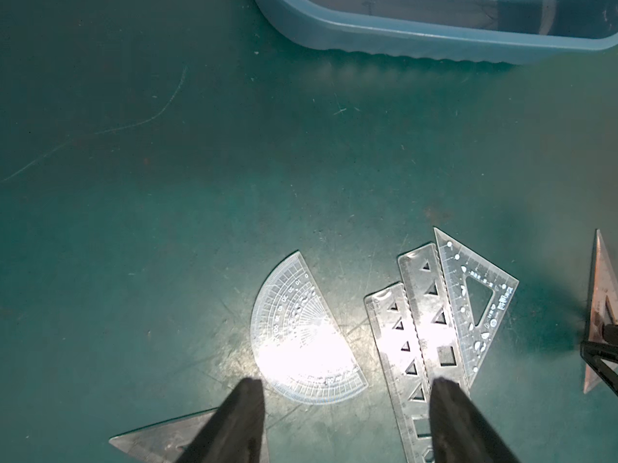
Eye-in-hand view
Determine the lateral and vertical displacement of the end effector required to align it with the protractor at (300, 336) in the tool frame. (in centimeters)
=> Move the gripper 3.2 centimeters left and 7.6 centimeters down.
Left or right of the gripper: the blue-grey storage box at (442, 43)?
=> Confirmed: right.
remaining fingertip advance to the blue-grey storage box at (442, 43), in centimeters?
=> The blue-grey storage box at (442, 43): 12.6 centimeters.
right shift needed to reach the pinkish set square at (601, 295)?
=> Yes.
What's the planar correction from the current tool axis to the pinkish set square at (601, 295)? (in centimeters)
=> Move 22.4 centimeters right and 10.1 centimeters down.
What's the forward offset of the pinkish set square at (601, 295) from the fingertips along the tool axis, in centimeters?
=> Looks like 16.4 centimeters.
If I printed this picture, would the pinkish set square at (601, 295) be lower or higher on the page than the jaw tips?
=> The pinkish set square at (601, 295) is higher in the picture.
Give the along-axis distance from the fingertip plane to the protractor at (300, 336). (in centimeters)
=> 9.6 centimeters in the pointing direction.
